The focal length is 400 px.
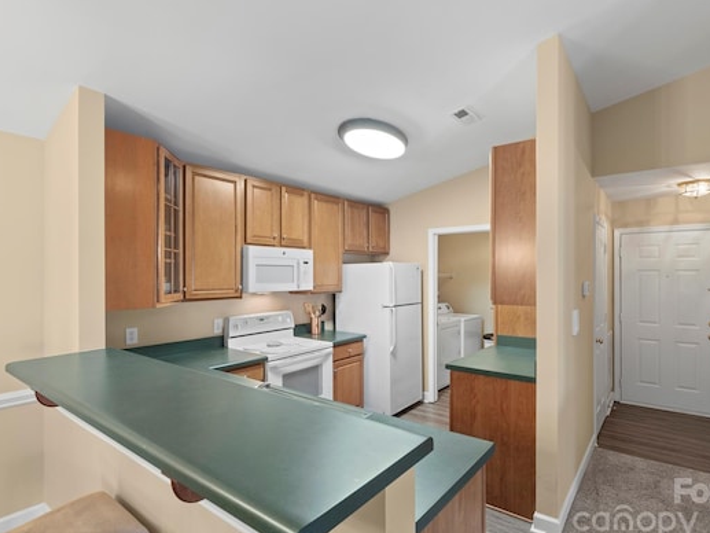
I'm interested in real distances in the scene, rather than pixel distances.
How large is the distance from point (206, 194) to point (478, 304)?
13.9 ft

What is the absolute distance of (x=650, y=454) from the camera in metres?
3.01

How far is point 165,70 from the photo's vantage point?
199cm

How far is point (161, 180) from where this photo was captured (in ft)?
8.13

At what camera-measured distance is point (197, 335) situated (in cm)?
323

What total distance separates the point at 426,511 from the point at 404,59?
6.55 ft

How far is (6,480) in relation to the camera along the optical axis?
7.65 feet

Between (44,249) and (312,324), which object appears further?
(312,324)

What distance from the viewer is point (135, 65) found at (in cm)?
194

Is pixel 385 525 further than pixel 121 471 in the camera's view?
No

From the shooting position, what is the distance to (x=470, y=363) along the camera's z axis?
2622 mm

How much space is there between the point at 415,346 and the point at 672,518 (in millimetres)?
2433

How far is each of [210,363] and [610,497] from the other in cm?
275

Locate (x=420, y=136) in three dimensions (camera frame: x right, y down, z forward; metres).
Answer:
(0.51, -1.00, 3.01)

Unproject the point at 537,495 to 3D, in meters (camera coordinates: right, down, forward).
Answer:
(1.02, 1.28, 2.16)

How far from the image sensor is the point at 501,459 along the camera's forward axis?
2381mm

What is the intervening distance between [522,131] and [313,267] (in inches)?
84.9

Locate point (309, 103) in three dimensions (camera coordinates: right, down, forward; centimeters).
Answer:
(-27, -99, 242)

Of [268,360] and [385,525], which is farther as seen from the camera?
[268,360]

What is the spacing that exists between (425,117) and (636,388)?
3711 mm

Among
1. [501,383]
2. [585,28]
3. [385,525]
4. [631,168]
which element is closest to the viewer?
[385,525]

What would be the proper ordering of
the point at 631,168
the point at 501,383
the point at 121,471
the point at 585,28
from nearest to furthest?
the point at 121,471, the point at 585,28, the point at 501,383, the point at 631,168

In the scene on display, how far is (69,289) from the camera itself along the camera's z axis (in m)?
2.13
